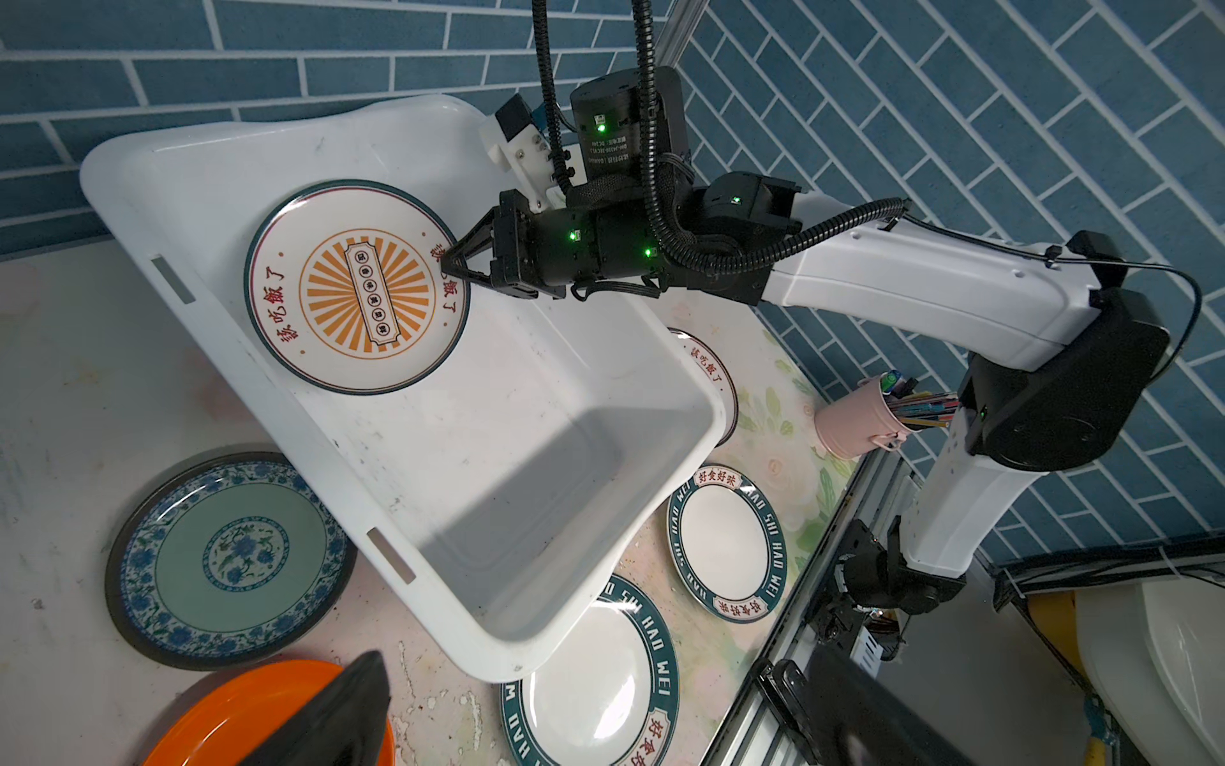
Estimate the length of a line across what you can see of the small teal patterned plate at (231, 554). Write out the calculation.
Real size ≈ 14.7 cm
Edge pixels: (160, 488), (281, 648)
Apparent size = sqrt((281 - 160)^2 + (648 - 488)^2) = 201 px
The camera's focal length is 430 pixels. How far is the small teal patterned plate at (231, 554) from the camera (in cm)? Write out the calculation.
Distance = focal length * real size / apparent size = 430 * 14.7 / 201 = 31.4 cm
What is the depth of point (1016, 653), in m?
0.688
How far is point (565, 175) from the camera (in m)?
0.297
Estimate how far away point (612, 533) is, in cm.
34.2
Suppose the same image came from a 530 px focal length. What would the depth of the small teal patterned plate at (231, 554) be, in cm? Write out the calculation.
Distance = focal length * real size / apparent size = 530 * 14.7 / 201 = 38.8 cm
